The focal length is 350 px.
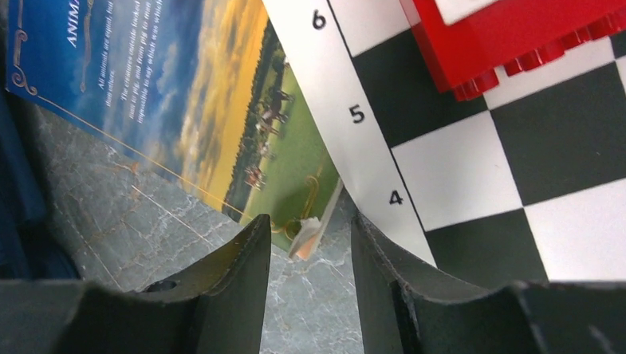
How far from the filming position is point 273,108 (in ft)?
0.48

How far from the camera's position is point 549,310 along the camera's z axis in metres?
0.03

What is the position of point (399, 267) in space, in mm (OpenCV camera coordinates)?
(22, 23, 88)

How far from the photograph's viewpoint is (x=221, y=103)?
0.15m

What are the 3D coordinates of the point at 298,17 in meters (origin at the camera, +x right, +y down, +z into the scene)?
(-0.005, -0.060, 0.130)

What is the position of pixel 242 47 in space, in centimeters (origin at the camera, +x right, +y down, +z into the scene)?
(-2.9, -5.4, 14.5)

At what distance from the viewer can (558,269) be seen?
0.12 m

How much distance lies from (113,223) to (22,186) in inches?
2.34

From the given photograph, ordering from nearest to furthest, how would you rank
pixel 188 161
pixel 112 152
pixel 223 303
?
1. pixel 223 303
2. pixel 188 161
3. pixel 112 152

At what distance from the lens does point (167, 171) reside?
0.581 feet

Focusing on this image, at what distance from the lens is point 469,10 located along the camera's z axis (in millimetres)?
83

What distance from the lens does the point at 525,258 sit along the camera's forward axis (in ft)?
0.42

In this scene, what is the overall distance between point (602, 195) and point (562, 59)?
0.05 metres

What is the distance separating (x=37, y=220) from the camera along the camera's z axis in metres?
0.23

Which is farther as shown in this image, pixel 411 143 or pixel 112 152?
pixel 112 152

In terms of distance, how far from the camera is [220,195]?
167mm

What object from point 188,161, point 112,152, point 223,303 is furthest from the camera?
point 112,152

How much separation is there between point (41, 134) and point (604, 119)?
298mm

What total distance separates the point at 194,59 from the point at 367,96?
82 mm

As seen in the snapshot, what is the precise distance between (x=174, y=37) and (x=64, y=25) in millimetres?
74

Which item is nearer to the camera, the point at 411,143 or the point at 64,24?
the point at 411,143

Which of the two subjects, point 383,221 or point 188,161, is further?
point 188,161

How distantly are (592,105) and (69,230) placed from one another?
0.30 meters
